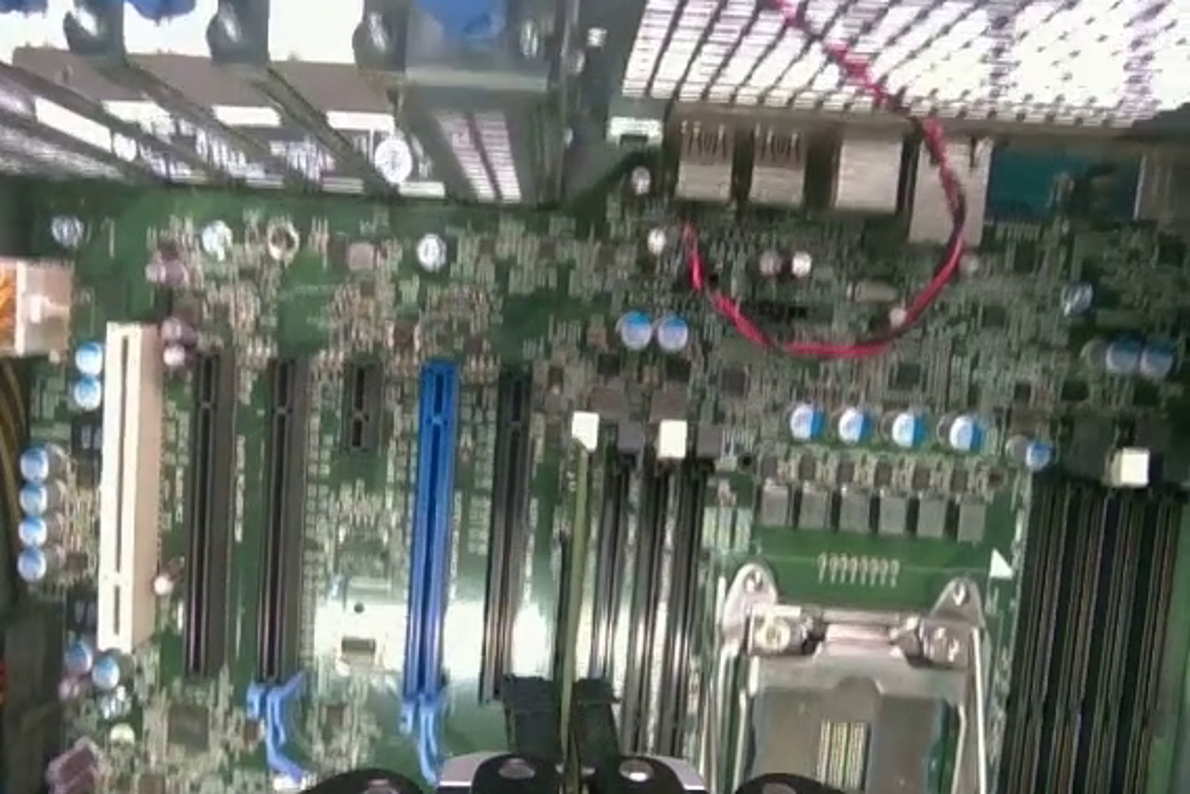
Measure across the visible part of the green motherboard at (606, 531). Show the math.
True size ≈ 27.0 cm
Edges: (61, 531), (1052, 531)
Apparent size = 1052 - 61 = 991 px
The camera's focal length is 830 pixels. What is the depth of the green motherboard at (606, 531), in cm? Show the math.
Distance from the camera = focal length · true size / apparent size = 830 · 27.0 / 991 = 22.6 cm
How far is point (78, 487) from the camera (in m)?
0.229
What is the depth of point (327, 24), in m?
0.113
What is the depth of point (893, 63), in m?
0.150
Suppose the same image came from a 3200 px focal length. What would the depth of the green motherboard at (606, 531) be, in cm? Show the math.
Distance from the camera = focal length · true size / apparent size = 3200 · 27.0 / 991 = 87.2 cm
